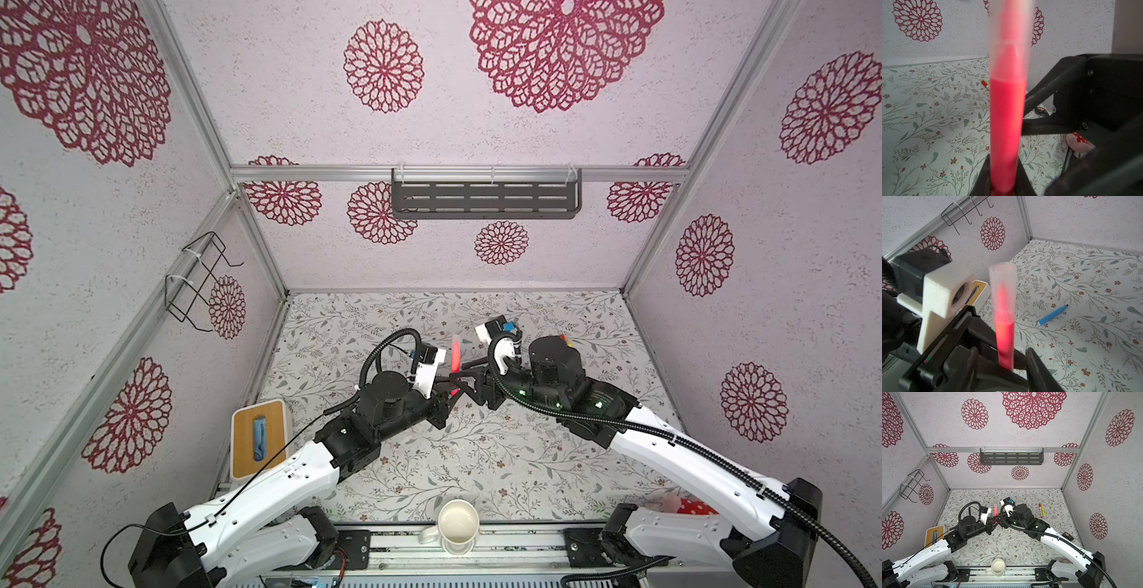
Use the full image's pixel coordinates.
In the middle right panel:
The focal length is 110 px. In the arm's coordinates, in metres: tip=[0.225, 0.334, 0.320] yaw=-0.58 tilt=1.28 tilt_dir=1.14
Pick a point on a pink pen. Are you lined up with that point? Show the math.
Pink pen: at (1004, 337)
Where the gripper would land if lowered vertically: (1001, 354)
Gap right in the image ≈ 0.012 m
Gap up in the image ≈ 0.003 m
Image right, in the arm's axes = (cos(yaw), sin(yaw)) = (cos(-0.58), sin(-0.58)) = (0.836, -0.548)
Image up, in the arm's axes = (-sin(yaw), cos(yaw)) = (0.548, 0.836)
Move = gap right × image right + gap up × image up = 0.012 × (0.836, -0.548) + 0.003 × (0.548, 0.836) = (0.012, -0.004) m
Target = tip + move = (0.225, 0.334) + (0.012, -0.004) = (0.237, 0.330) m
Distance to move = √(0.012² + (-0.004)²) = 0.013 m
Lined up (within 0.02 m)? 0.013 < 0.02, so yes
